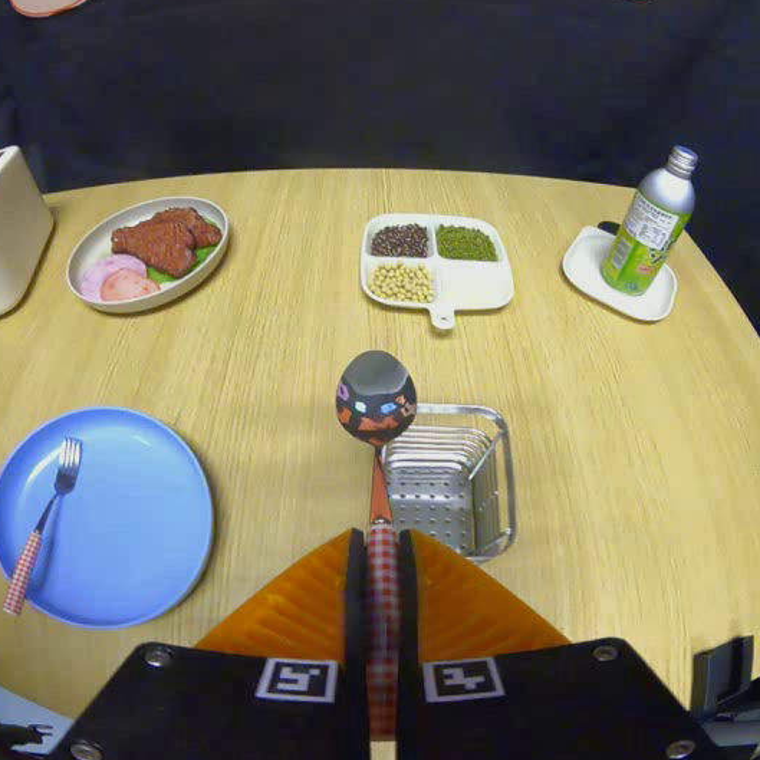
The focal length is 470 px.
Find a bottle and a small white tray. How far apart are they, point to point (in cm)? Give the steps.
Bottle: pixel (661, 209), depth ≈ 34.2 cm
Small white tray: pixel (476, 288), depth ≈ 43.6 cm
Offset in the image plane ≈ 17.1 cm
Depth offset = 43.6 - 34.2 = 9.4 cm
Total distance = √(offset in the image plane² + depth offset²) = √(17.1² + 9.4²) = 19.5 cm
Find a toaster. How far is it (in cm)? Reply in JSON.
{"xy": [3, 237], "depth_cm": 38.9}
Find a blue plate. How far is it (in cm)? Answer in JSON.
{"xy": [124, 550], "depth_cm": 26.8}
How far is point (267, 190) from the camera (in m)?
0.586
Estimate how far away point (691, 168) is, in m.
0.302
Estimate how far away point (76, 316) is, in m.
0.427
